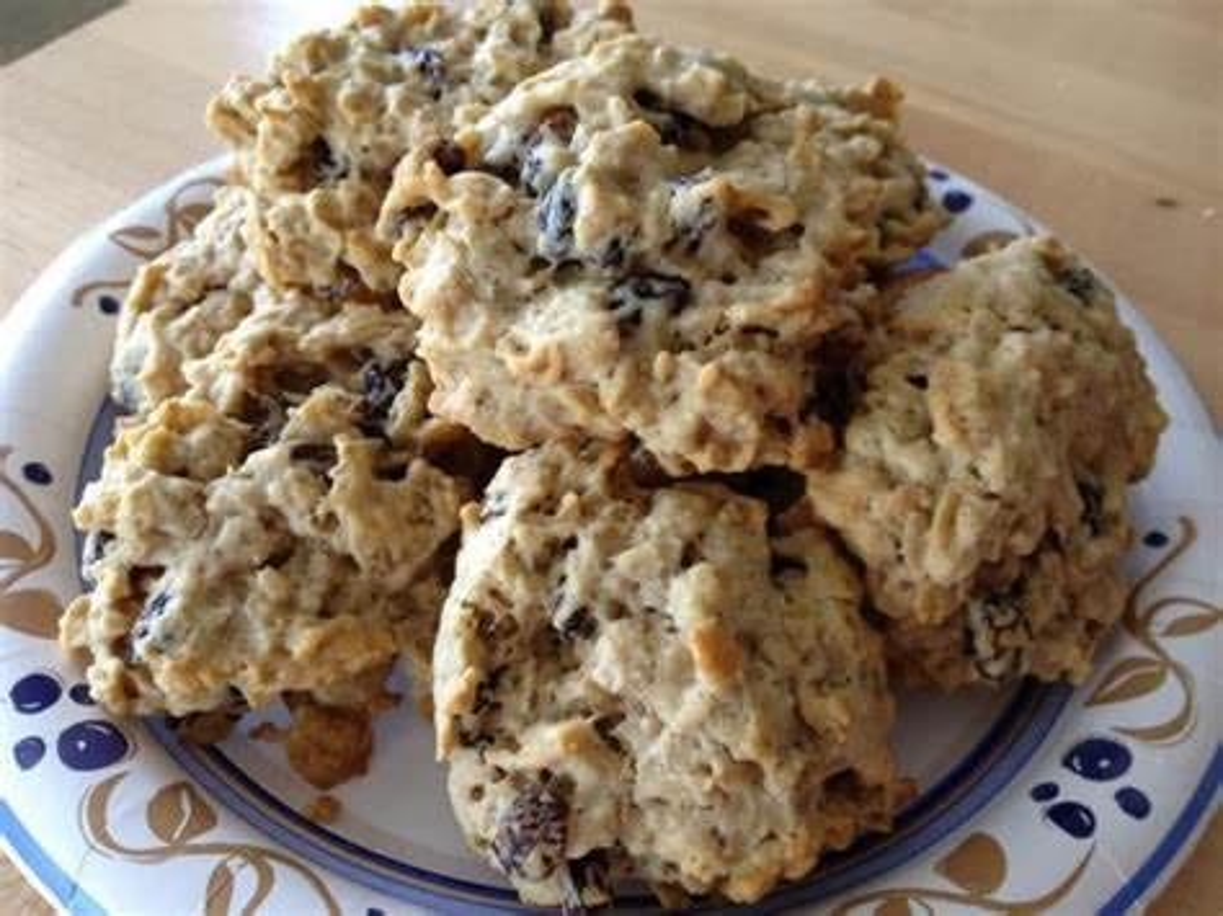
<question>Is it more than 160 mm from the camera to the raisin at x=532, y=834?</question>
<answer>yep</answer>
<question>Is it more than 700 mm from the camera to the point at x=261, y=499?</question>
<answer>nope</answer>
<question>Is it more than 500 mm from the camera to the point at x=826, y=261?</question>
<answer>nope</answer>
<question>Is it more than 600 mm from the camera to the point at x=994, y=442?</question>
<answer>nope</answer>
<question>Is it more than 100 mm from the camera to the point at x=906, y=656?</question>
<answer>yep</answer>
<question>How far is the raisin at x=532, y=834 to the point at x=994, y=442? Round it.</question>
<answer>8 cm</answer>
